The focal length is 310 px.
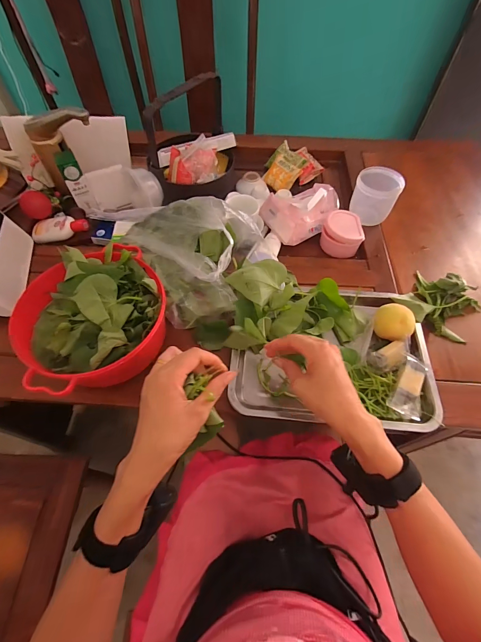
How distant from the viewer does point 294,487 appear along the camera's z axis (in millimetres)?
613

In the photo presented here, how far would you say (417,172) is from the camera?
768mm

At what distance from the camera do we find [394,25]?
1.116 metres

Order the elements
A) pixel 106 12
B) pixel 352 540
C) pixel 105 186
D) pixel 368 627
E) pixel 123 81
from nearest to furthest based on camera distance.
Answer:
pixel 368 627 < pixel 352 540 < pixel 105 186 < pixel 106 12 < pixel 123 81

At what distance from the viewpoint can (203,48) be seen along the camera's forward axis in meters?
1.131

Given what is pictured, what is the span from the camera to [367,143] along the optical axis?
835mm

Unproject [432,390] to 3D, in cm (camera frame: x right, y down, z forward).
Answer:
(28.7, 10.4, 45.6)

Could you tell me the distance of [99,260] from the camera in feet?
1.648

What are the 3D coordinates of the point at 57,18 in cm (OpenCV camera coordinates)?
(-65.7, -108.3, 109.3)

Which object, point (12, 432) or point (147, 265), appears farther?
point (12, 432)

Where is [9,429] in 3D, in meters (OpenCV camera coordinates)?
(-0.702, 0.329, 0.929)

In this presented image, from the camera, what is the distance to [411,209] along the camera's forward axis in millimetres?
725

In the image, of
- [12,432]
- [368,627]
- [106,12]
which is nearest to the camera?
[368,627]

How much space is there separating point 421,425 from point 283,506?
31.4 centimetres

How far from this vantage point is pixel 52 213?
0.695m

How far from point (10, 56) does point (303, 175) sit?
1214 mm

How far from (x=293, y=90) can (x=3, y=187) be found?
1.333 meters

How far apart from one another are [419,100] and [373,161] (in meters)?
0.716

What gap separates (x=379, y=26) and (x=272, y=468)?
5.147 ft

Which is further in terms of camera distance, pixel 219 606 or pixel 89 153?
pixel 89 153

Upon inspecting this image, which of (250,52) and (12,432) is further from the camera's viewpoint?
(250,52)

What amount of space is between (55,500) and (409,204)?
39.37 inches

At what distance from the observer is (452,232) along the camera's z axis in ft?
2.224
